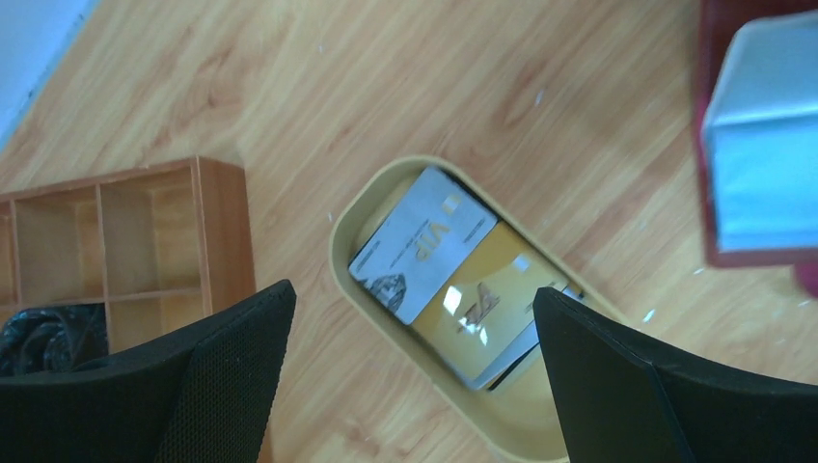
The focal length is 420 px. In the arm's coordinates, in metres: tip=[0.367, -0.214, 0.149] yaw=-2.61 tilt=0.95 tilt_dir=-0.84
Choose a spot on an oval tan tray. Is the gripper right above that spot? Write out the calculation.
Oval tan tray: pixel (509, 414)
Spot straight below the gripper: (465, 275)
Offset right in the picture ≈ 0.025 m
Offset up in the picture ≈ -0.087 m
Picture right, in the arm's axes = (cos(yaw), sin(yaw)) = (cos(-2.61), sin(-2.61)) = (-0.862, -0.507)
Picture up, in the arm's axes = (-sin(yaw), cos(yaw)) = (0.507, -0.862)
Move = offset right * picture right + offset up * picture up = 0.025 * (-0.862, -0.507) + (-0.087) * (0.507, -0.862) = (-0.066, 0.062) m
Target = tip + move = (0.367, -0.214) + (-0.066, 0.062) = (0.301, -0.152) m
Distance to move = sqrt((-0.066)^2 + 0.062^2) = 0.091 m
Lined up (within 0.02 m)? 0.091 >= 0.02, so no
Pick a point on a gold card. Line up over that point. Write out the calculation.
Gold card: pixel (478, 313)
Spot straight below the gripper: (465, 275)
Offset right in the picture ≈ 0.008 m
Offset up in the picture ≈ -0.022 m
Picture right, in the arm's axes = (cos(yaw), sin(yaw)) = (cos(-2.61), sin(-2.61)) = (-0.862, -0.507)
Picture up, in the arm's axes = (-sin(yaw), cos(yaw)) = (0.507, -0.862)
Move = offset right * picture right + offset up * picture up = 0.008 * (-0.862, -0.507) + (-0.022) * (0.507, -0.862) = (-0.018, 0.015) m
Target = tip + move = (0.367, -0.214) + (-0.018, 0.015) = (0.349, -0.199) m
Distance to move = sqrt((-0.018)^2 + 0.015^2) = 0.023 m
Lined up to begin with (within 0.02 m)? 0.023 >= 0.02, so no
